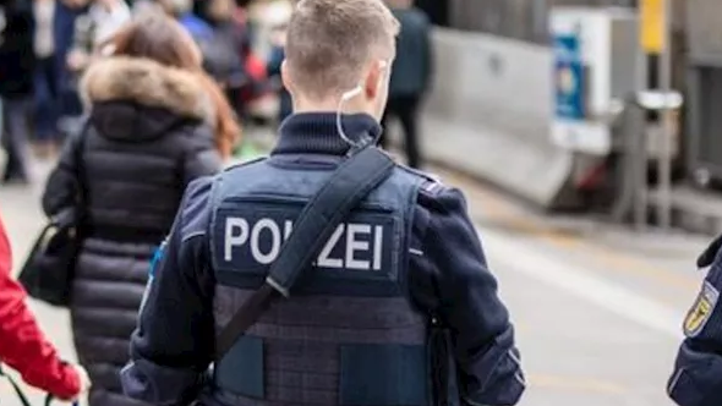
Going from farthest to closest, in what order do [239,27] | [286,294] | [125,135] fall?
[239,27] > [125,135] > [286,294]

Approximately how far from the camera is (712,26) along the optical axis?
19.8 m

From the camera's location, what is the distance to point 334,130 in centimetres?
434

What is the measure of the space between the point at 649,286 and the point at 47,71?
33.7 feet

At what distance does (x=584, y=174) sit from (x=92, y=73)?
12.9 metres

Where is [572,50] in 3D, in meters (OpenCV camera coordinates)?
(1.67, -1.20, 19.07)

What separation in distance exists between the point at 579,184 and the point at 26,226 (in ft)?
15.9

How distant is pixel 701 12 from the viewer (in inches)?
790

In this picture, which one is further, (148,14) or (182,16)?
(182,16)

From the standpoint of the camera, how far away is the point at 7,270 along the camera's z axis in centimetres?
555

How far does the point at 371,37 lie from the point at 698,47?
52.7 ft

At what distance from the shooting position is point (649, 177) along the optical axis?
20.6 meters

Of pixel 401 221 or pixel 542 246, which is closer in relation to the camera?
pixel 401 221

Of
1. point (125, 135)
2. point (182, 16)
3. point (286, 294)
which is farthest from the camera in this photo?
point (182, 16)

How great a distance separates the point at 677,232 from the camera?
60.5 feet

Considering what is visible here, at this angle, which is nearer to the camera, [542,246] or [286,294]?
[286,294]

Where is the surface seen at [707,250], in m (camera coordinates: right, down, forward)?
(0.68, 0.09, 4.71)

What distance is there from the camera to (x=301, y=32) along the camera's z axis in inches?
171

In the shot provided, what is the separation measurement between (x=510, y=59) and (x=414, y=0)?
7.10 meters

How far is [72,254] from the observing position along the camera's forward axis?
23.7ft

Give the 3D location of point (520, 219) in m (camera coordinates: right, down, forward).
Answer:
(1.29, 0.13, 19.46)

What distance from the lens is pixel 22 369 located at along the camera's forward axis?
5612mm

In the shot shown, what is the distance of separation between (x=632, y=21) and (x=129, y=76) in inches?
466
